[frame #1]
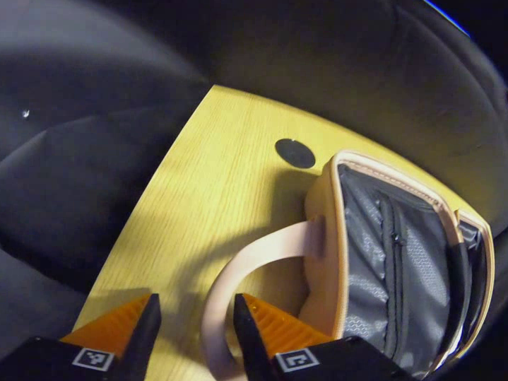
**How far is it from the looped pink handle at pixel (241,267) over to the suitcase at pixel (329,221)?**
roughly 7.4 cm

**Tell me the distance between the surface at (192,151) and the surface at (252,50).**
roughly 18.2 cm

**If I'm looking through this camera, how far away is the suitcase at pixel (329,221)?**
roughly 16.0 cm

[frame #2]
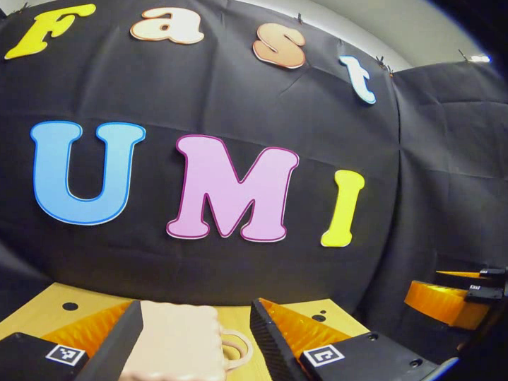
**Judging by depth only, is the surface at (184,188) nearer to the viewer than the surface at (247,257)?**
yes

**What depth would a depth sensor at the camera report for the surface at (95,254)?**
roughly 53.3 cm

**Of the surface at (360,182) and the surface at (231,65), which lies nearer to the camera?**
the surface at (231,65)

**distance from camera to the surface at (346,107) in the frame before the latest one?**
roughly 33.6 cm

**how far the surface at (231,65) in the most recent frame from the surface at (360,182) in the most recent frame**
roughly 64.8 cm

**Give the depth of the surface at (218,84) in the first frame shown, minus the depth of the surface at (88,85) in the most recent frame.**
-10.9 cm

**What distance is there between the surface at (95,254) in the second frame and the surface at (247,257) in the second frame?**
roughly 47.0 cm

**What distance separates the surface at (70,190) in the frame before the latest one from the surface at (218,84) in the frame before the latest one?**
roughly 30.2 cm

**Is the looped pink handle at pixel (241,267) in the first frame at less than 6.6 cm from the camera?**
no

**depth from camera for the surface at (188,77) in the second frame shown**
roughly 56.7 cm

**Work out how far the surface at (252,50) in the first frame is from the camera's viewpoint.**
roughly 25.7 cm

